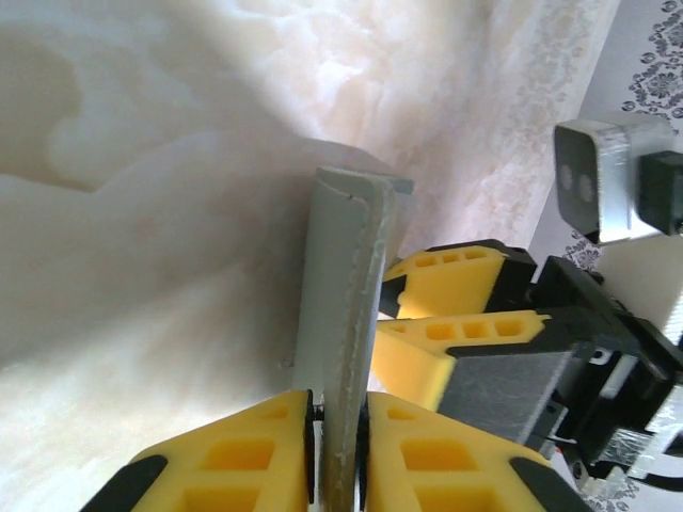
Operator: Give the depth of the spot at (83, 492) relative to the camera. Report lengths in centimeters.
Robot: 11.1 centimeters.
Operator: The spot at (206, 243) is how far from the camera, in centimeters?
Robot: 11.5 centimeters.
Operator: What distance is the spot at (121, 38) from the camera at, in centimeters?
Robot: 8.0 centimeters.
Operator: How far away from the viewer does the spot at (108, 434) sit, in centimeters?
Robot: 11.1 centimeters.
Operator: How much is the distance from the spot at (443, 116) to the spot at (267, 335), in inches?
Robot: 5.4 inches.
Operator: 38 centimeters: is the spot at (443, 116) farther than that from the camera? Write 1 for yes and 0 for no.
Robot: 0
